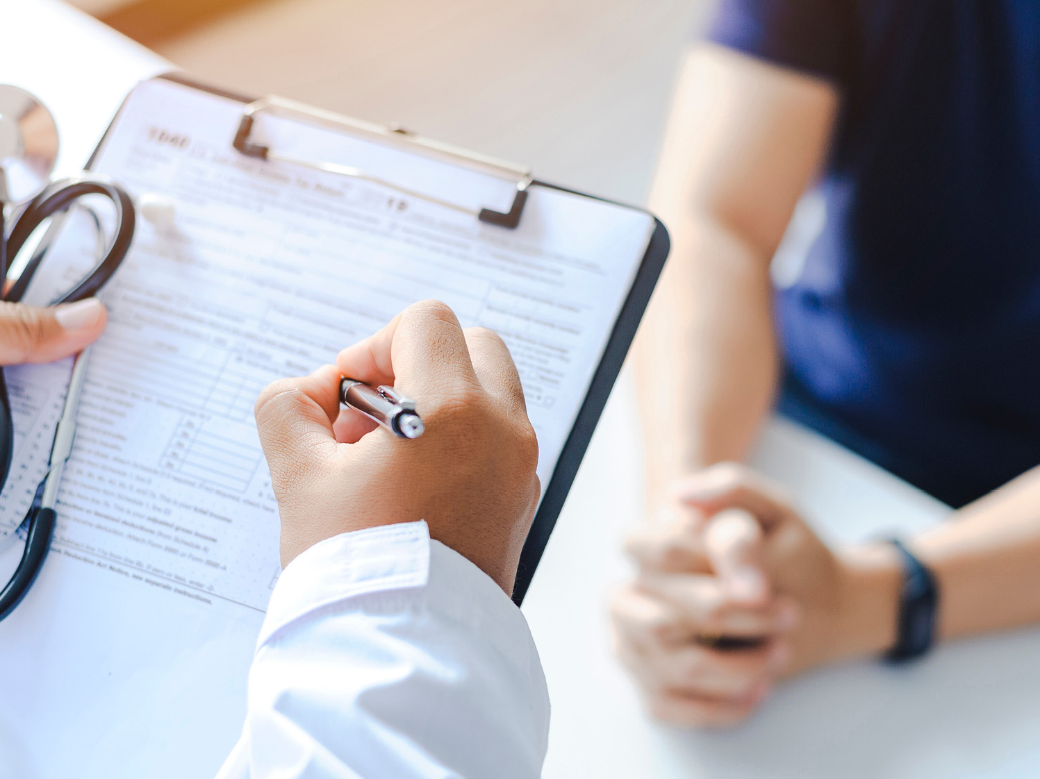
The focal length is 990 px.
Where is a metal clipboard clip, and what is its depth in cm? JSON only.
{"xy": [391, 139], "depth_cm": 41.6}
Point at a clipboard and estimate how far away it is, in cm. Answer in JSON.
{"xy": [488, 218], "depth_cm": 39.8}
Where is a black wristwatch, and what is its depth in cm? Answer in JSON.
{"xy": [913, 608], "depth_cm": 43.9}
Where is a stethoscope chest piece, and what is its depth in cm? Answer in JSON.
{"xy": [0, 144], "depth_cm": 41.3}
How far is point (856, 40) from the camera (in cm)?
55.3
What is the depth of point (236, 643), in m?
0.347
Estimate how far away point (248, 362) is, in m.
0.383
